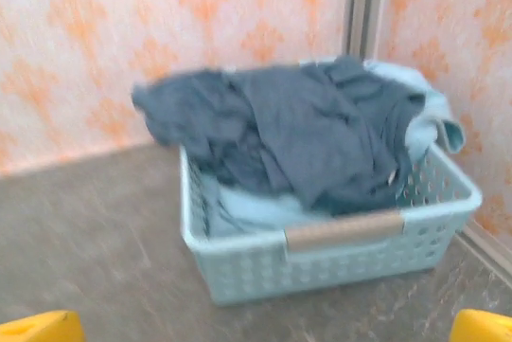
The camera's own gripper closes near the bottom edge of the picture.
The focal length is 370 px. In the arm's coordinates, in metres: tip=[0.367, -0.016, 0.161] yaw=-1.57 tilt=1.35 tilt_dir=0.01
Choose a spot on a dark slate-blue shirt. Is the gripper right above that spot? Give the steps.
Dark slate-blue shirt: pixel (319, 145)
Where the gripper would land: below the picture
Offset right in the picture ≈ 0.044 m
Offset up in the picture ≈ 0.239 m
Picture right, in the arm's axes = (cos(yaw), sin(yaw)) = (cos(-1.57), sin(-1.57)) = (0.001, -1.000)
Picture up, in the arm's axes = (-sin(yaw), cos(yaw)) = (1.000, 0.001)
Move = offset right × picture right + offset up × picture up = 0.044 × (0.001, -1.000) + 0.239 × (1.000, 0.001) = (0.239, -0.044) m
Goal = tip + move = (0.367, -0.016) + (0.239, -0.044) = (0.606, -0.060) m
Distance to move = √(0.239² + (-0.044)²) = 0.243 m
Lined up (within 0.02 m)? 0.243 ≥ 0.02, so no
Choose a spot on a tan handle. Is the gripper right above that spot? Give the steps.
Tan handle: pixel (343, 232)
Where the gripper would land: below the picture
Offset right in the picture ≈ 0.045 m
Offset up in the picture ≈ 0.117 m
Picture right, in the arm's axes = (cos(yaw), sin(yaw)) = (cos(-1.57), sin(-1.57)) = (0.001, -1.000)
Picture up, in the arm's axes = (-sin(yaw), cos(yaw)) = (1.000, 0.001)
Move = offset right × picture right + offset up × picture up = 0.045 × (0.001, -1.000) + 0.117 × (1.000, 0.001) = (0.117, -0.045) m
Goal = tip + move = (0.367, -0.016) + (0.117, -0.045) = (0.484, -0.061) m
Distance to move = √(0.117² + (-0.045)²) = 0.125 m
Lined up (within 0.02 m)? 0.125 ≥ 0.02, so no
